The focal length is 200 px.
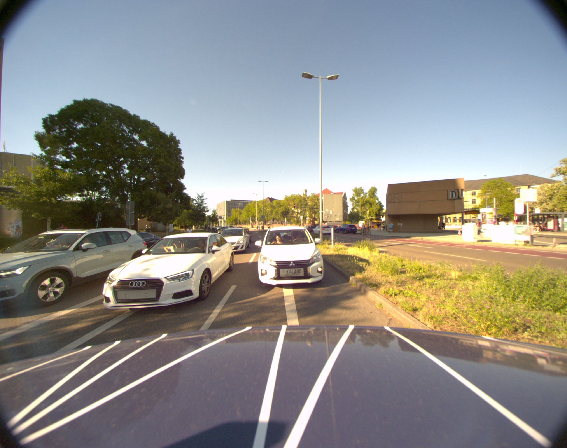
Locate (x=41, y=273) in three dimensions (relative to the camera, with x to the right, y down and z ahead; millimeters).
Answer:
(-4987, 980, 4086)

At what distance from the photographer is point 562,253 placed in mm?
9844

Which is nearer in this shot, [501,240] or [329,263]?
[329,263]

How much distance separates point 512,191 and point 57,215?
123883 mm

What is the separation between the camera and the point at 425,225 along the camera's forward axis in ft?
105

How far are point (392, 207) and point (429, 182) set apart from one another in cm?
565

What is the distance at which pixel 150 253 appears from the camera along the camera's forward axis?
16.0ft

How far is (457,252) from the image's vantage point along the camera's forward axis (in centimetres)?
1089

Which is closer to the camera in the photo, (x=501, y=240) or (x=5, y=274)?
(x=5, y=274)

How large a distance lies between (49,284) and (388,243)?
731 inches

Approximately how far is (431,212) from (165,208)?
34135 millimetres

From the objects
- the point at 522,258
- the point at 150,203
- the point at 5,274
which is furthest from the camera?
the point at 150,203

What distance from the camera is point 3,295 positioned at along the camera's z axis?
359 cm

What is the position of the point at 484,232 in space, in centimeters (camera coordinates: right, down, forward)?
(1908, 60, 1904)

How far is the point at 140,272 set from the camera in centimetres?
385

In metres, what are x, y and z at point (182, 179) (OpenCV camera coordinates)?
(-18.70, -8.60, 36.54)

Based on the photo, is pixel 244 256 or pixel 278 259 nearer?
pixel 278 259

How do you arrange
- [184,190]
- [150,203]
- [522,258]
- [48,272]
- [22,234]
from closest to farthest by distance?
1. [48,272]
2. [522,258]
3. [22,234]
4. [150,203]
5. [184,190]

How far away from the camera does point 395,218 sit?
3352 centimetres

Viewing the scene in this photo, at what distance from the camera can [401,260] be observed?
9.32 metres

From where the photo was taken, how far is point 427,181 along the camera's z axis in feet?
93.5

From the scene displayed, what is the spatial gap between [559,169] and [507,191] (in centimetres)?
2630

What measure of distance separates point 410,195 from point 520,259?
23197 millimetres
